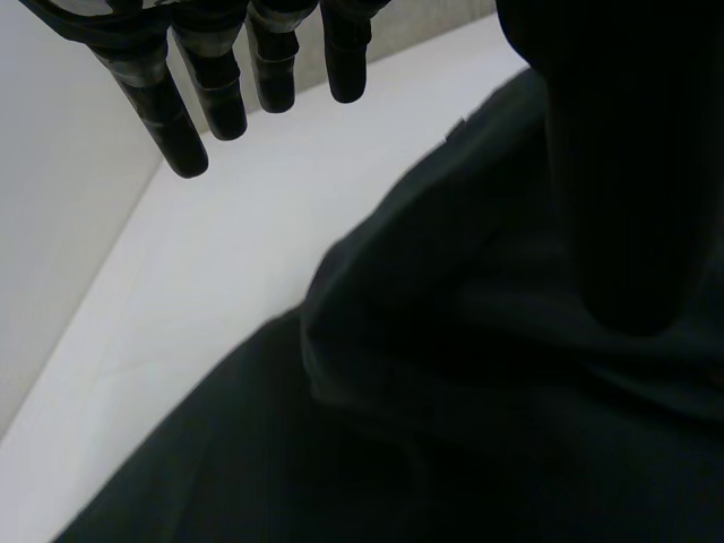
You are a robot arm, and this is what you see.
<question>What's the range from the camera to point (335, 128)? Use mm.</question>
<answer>538 millimetres.</answer>
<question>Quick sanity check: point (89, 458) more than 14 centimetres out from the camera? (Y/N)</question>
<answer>Y.</answer>
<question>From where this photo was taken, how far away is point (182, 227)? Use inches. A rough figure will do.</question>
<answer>19 inches.</answer>
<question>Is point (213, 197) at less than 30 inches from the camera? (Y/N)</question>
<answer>Y.</answer>
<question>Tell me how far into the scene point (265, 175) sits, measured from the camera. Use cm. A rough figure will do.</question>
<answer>50 centimetres.</answer>
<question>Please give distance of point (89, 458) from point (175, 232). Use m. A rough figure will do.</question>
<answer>0.26 metres.</answer>
